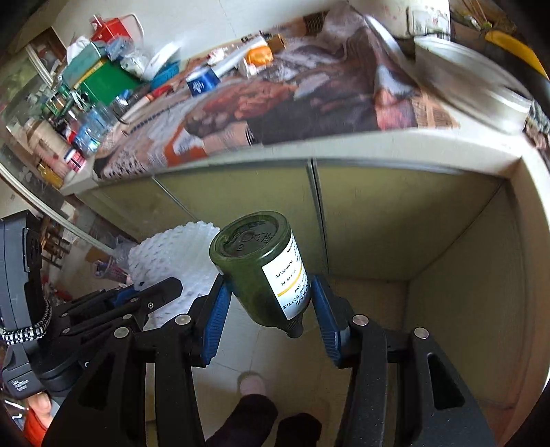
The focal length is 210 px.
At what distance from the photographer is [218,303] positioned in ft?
0.295

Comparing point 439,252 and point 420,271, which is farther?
point 420,271

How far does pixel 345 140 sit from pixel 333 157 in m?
0.044

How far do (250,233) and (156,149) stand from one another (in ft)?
0.934

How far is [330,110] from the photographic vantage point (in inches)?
8.16

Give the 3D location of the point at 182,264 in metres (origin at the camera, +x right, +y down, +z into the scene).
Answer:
(-0.071, 0.030, 0.162)

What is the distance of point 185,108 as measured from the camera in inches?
13.56

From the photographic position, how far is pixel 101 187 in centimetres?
47.6

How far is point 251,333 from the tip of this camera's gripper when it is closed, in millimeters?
826

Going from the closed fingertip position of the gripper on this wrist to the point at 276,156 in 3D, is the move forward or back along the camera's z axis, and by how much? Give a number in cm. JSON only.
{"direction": "forward", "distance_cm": 12.0}

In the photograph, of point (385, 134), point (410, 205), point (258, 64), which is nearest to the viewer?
point (385, 134)

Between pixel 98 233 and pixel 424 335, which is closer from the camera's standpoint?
pixel 424 335

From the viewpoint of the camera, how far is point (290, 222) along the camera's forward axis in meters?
0.447

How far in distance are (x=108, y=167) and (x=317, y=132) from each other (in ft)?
1.445

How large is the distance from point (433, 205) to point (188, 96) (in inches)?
20.91

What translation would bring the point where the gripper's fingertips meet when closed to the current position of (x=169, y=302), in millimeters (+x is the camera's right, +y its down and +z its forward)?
(-78, 22, 15)

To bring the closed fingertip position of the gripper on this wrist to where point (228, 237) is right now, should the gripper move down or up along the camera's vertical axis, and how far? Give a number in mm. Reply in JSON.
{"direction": "up", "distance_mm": 31}

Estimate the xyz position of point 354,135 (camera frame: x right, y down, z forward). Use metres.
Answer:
(0.090, -0.096, 0.195)

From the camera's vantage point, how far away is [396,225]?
35.3 centimetres

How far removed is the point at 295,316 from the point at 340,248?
1.434 ft

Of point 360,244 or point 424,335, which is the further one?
point 360,244

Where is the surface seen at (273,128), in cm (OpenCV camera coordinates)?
(0.5, -11.0, 22.0)

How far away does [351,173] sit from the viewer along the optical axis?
0.271 meters

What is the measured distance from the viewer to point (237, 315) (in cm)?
89.0

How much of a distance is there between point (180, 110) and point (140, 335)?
411 millimetres

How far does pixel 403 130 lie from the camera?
6.66 inches

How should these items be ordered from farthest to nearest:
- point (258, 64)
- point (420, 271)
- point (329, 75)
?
point (420, 271) → point (258, 64) → point (329, 75)
